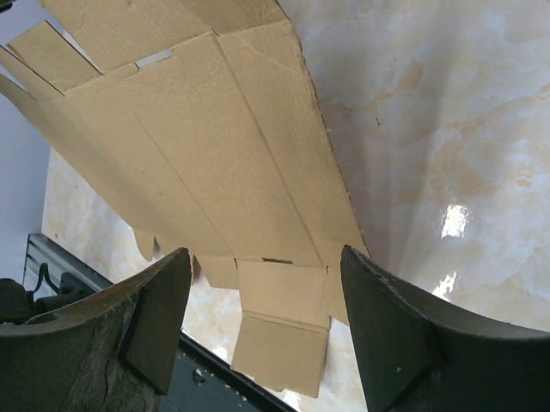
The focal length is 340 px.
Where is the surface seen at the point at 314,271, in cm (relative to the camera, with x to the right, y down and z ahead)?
(3.1, 5.0, 26.8)

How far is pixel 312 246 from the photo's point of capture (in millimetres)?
246

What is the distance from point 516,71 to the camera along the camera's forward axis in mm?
197

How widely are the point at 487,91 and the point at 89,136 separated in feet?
0.93

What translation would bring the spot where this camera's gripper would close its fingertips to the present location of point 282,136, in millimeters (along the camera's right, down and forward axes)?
(8, -58, 30)

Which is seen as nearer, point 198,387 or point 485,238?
point 485,238

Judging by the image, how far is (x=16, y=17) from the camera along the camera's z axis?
0.61 metres

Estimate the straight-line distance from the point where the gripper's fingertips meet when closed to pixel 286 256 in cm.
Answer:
12.5

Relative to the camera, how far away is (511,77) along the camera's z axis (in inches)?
7.79

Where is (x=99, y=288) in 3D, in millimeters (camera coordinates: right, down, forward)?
(-263, 120, 500)

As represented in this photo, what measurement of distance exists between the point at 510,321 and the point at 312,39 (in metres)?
0.25

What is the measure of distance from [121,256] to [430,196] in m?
0.41

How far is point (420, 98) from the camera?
0.23 m

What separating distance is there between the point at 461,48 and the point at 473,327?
0.21 meters

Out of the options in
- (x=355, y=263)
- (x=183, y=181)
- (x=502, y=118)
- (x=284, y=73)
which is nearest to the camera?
(x=355, y=263)

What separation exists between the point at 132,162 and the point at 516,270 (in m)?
0.27

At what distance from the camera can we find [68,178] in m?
0.59

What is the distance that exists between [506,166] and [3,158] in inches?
31.46

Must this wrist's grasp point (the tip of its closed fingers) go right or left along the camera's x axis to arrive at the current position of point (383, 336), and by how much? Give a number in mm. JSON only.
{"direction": "right", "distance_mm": 34}

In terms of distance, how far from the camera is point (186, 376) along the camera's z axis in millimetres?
369

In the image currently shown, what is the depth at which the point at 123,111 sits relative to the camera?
21.9 cm

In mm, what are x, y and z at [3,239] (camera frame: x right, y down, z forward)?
(-547, 63, 672)

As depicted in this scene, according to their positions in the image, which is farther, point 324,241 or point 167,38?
point 324,241

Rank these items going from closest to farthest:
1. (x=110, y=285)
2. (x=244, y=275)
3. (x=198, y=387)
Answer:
(x=244, y=275)
(x=198, y=387)
(x=110, y=285)

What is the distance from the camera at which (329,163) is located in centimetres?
17.8

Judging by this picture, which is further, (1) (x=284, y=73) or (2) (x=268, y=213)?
(2) (x=268, y=213)

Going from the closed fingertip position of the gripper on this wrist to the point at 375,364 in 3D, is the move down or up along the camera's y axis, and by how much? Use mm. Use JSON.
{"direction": "down", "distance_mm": 27}
